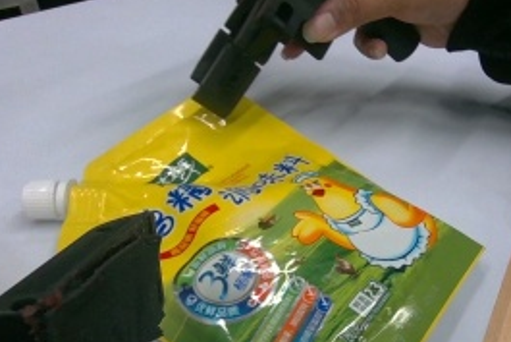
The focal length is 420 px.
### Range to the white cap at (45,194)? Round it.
20 centimetres

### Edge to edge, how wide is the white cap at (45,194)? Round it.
2 centimetres

